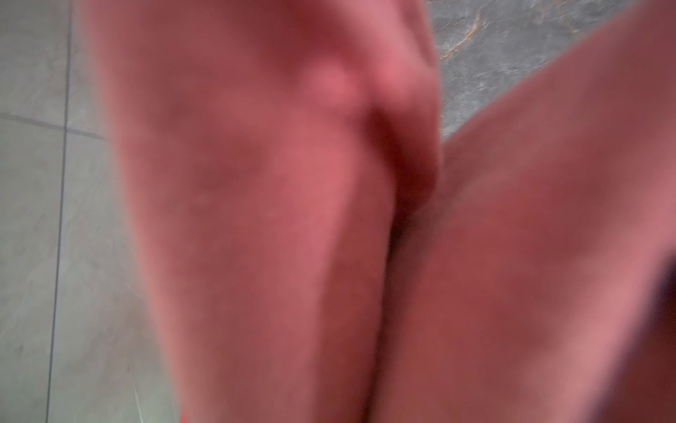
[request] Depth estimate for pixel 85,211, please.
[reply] 0.246 m.
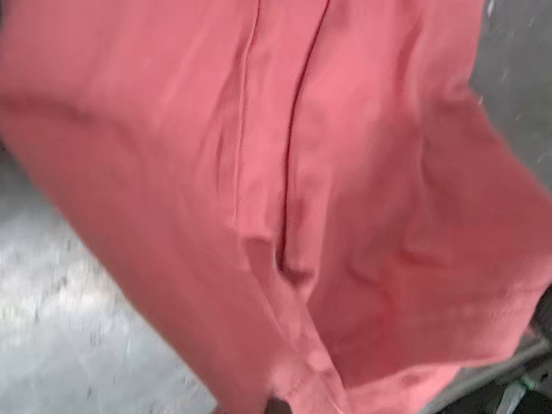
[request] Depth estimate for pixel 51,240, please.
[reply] 0.158 m.
